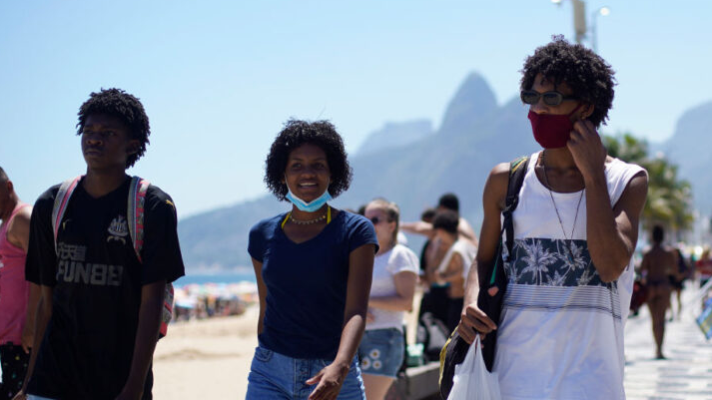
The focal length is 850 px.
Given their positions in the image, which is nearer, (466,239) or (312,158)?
(312,158)

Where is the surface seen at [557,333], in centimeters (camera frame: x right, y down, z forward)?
(68, 45, 287)

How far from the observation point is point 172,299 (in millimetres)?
3466

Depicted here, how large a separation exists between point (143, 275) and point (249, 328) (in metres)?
28.0

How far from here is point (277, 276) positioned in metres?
3.58

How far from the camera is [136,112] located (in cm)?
373

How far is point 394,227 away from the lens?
243 inches

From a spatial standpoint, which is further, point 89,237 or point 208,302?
point 208,302

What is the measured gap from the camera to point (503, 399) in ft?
9.58

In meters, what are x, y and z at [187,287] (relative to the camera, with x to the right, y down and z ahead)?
(-12.39, 6.45, 62.59)

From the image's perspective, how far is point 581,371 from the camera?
2.84 meters

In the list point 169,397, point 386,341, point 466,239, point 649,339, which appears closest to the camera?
point 386,341

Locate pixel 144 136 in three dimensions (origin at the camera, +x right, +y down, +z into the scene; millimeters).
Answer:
(-941, -284, 3793)

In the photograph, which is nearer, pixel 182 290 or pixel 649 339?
pixel 649 339

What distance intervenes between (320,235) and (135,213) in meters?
0.78

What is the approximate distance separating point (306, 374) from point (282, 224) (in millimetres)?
694

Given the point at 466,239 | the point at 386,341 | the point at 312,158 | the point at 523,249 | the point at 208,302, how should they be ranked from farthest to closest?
the point at 208,302
the point at 466,239
the point at 386,341
the point at 312,158
the point at 523,249

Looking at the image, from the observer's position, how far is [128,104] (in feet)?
12.1

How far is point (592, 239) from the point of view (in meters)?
2.77

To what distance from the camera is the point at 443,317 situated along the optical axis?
875 cm

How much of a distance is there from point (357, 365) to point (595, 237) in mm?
1349

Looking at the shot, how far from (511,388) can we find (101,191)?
5.96 feet

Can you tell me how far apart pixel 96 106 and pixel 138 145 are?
0.81 ft
